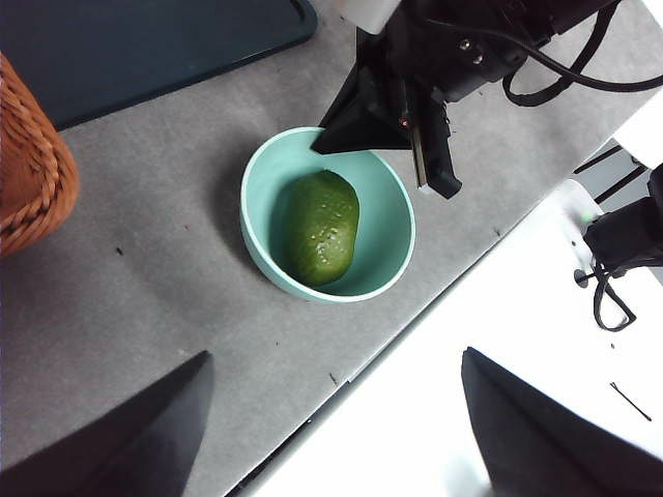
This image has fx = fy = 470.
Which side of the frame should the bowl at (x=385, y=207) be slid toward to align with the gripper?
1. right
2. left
2. left
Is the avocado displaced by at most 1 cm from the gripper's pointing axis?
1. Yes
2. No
2. No
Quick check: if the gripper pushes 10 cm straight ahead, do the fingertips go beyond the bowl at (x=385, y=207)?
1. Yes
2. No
2. No
